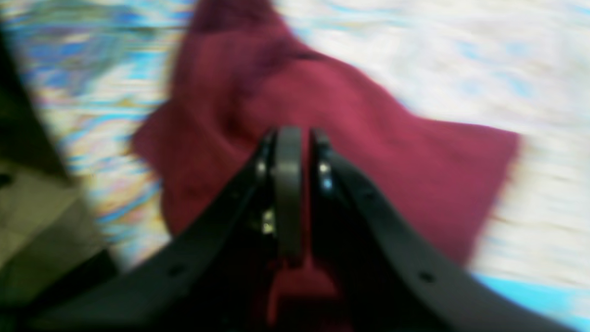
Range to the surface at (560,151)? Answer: 6.8 inches
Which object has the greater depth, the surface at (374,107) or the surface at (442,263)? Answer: The surface at (374,107)
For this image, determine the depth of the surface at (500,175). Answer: 6.9 inches
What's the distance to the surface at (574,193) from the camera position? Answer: 6.5 inches
